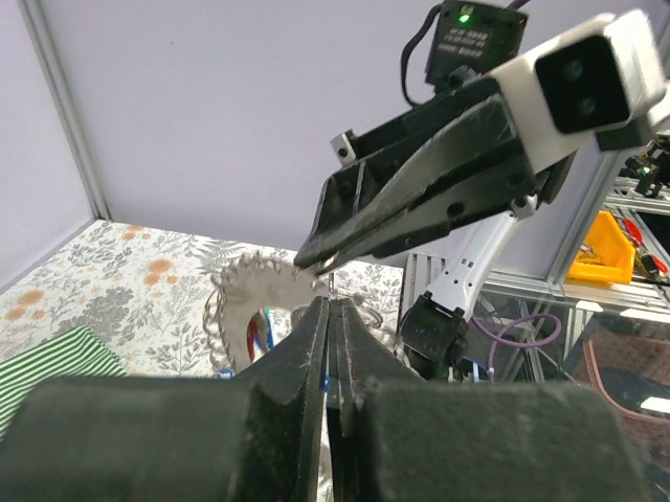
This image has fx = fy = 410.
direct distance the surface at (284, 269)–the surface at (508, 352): 61.1 cm
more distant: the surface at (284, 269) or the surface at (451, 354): The surface at (451, 354)
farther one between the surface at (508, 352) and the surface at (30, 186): The surface at (30, 186)
